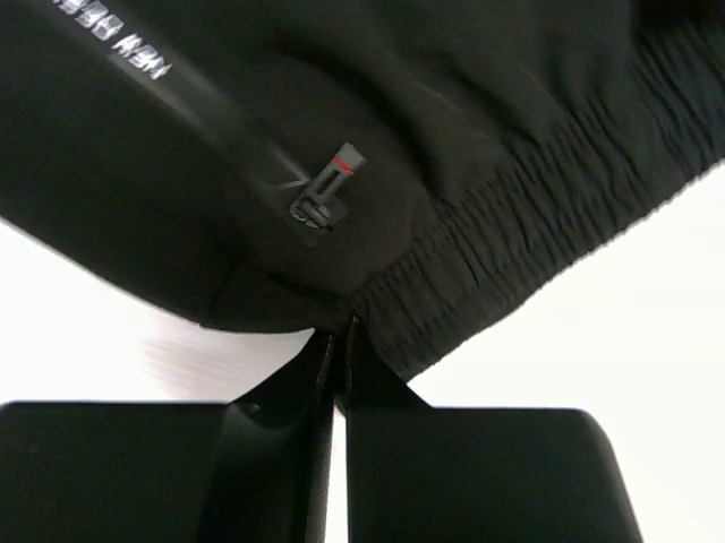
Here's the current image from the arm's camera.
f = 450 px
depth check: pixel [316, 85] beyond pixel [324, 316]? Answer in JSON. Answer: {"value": false}
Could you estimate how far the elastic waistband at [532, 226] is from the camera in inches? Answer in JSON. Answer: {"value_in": 5.6}
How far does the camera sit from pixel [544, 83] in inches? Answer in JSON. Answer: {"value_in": 5.2}
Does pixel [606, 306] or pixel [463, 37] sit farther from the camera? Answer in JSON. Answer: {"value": "pixel [606, 306]"}
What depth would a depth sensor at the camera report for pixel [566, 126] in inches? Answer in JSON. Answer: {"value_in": 5.4}
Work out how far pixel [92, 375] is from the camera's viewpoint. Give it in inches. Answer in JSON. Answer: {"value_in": 5.7}
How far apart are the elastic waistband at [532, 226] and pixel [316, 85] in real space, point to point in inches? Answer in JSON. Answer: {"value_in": 3.2}
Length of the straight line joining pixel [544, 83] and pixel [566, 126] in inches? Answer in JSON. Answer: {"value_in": 0.6}
